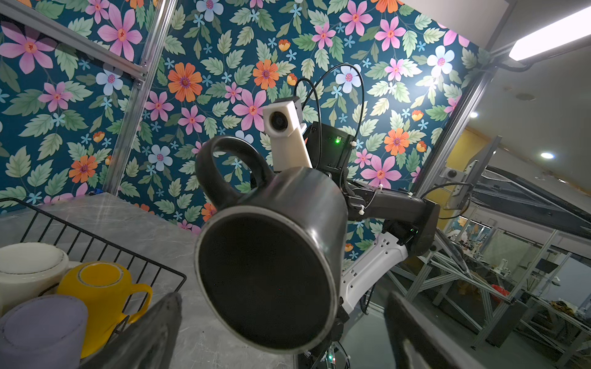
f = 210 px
From the camera's view, to which side is the lilac tumbler displaced from the gripper, left or right?
[A] right
[B] left
[B]

Would the lilac tumbler be in the half of this photo touching the neighbouring image if the neighbour went on the right?
[A] yes
[B] no
[B]

With the picture turned half a revolution, where would the yellow mug lie relative to the gripper, right or left?
[A] right
[B] left
[A]

Which way, left or right, would I slide the gripper in a photo edit to move it toward the yellow mug?
[A] right
[B] left
[B]

